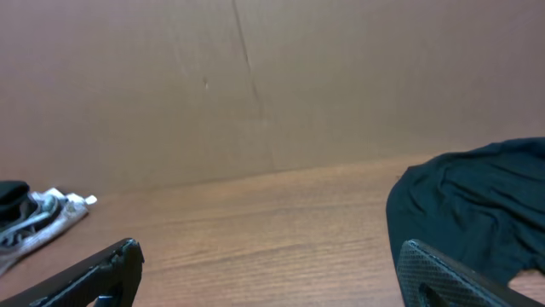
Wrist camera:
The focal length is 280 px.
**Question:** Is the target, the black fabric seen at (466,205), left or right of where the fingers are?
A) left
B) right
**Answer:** B

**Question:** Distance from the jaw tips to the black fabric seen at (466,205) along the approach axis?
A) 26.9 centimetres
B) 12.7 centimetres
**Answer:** A

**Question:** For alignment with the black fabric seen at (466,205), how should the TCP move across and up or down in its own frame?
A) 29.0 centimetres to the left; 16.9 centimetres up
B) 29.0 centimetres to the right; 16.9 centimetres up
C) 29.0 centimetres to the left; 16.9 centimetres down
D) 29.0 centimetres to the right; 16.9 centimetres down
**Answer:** D

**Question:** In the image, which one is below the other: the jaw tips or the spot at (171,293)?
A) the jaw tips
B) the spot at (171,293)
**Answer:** B

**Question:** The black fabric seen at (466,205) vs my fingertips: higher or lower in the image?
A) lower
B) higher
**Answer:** B

